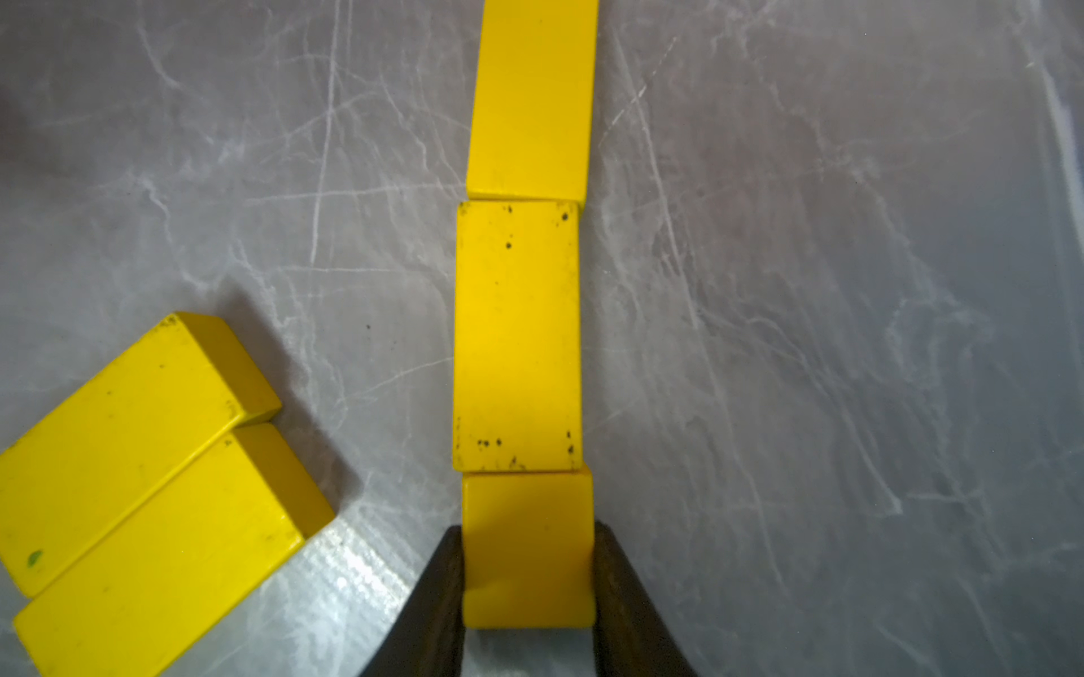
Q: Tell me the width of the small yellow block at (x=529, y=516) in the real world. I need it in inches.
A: 1.2 in
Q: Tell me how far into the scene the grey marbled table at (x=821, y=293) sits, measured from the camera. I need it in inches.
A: 4.3 in
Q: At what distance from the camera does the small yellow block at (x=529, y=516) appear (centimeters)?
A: 8.8 cm
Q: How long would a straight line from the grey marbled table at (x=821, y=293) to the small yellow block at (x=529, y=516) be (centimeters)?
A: 9.9 cm
